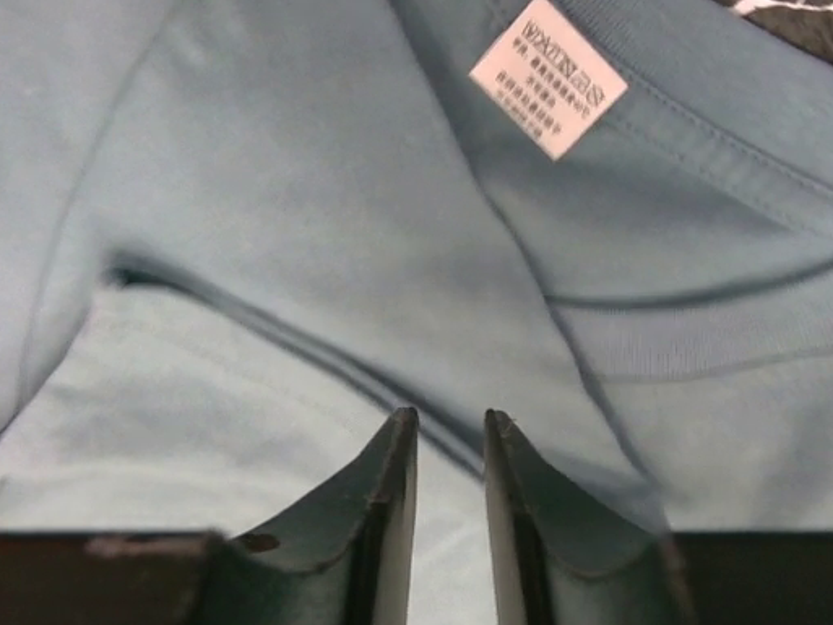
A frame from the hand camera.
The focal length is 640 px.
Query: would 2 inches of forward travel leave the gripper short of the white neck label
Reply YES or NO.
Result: NO
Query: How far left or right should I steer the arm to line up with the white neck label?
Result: 0.8 inches right
